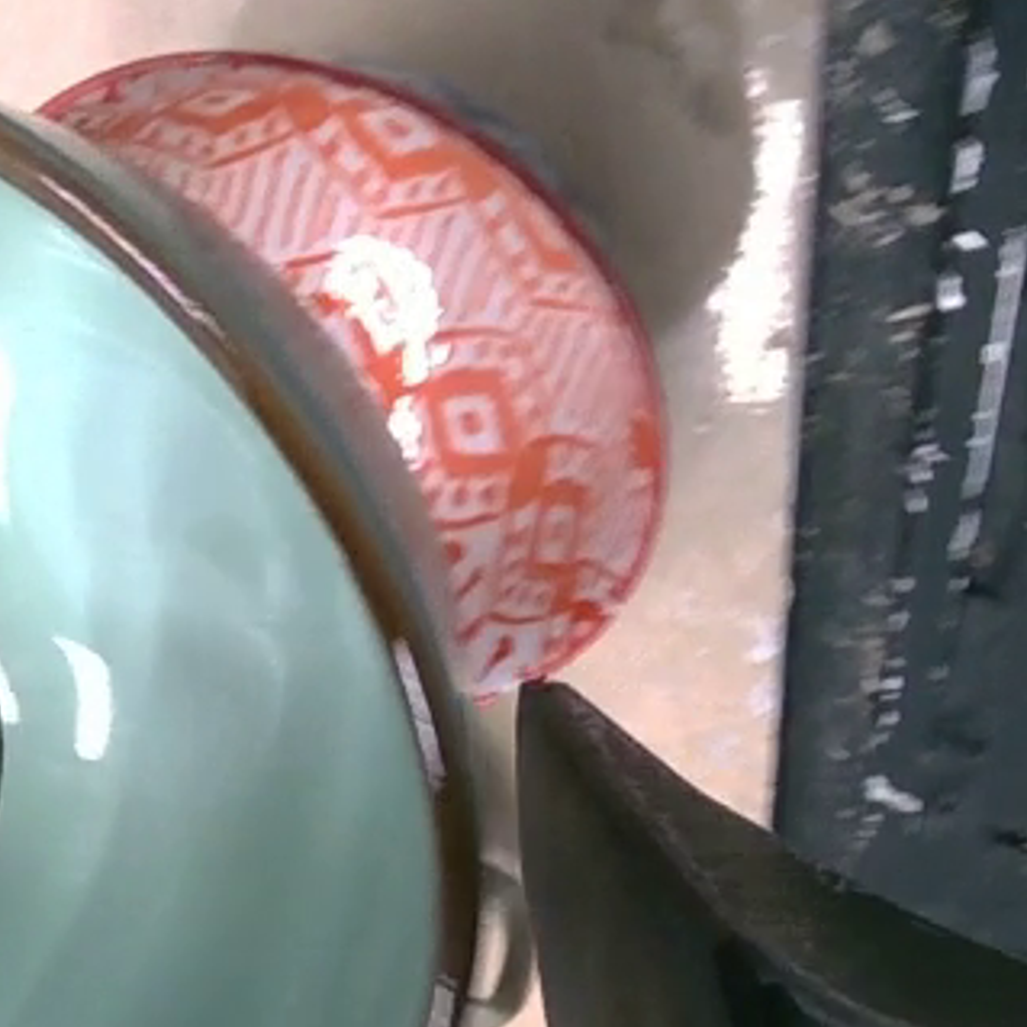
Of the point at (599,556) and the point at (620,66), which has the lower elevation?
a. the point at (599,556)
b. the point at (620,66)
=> b. the point at (620,66)
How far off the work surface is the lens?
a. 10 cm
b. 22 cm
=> b. 22 cm
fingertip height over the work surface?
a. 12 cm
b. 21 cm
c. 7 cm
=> a. 12 cm
